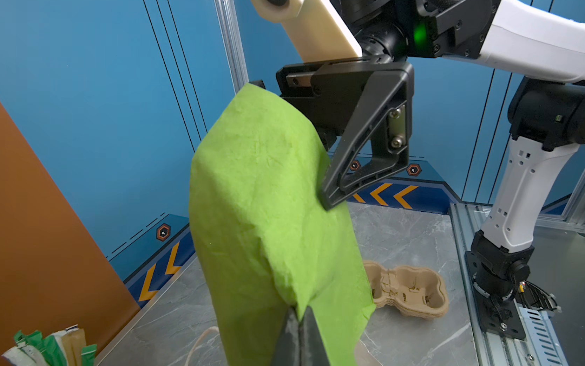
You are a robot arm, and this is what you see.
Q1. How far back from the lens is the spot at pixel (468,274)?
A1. Roughly 545 millimetres

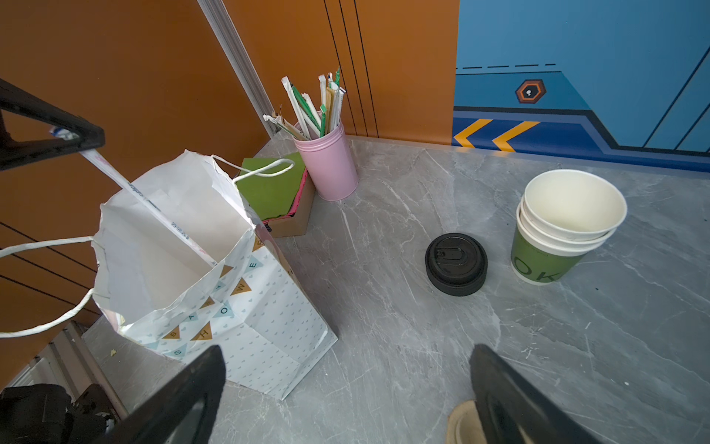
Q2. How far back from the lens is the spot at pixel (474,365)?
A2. Roughly 92 millimetres

